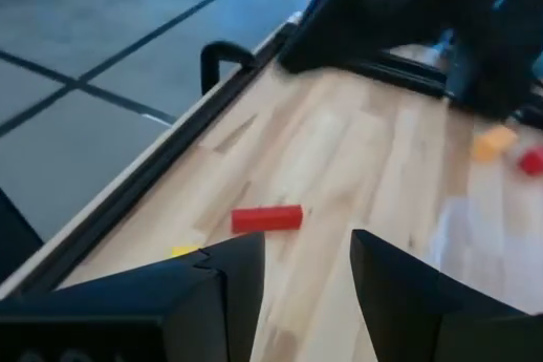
If you tore the picture into two strips with a vertical tear separating the yellow block located at (x=497, y=140) from the red bar located at (x=257, y=219), which strip would the red bar located at (x=257, y=219) be on, the left or right strip? Return JSON.
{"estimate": "left"}
Suppose the picture is spun 180°: on which side of the red bar located at (x=257, y=219) does the yellow block located at (x=497, y=140) land, left or right? Return JSON.
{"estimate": "left"}
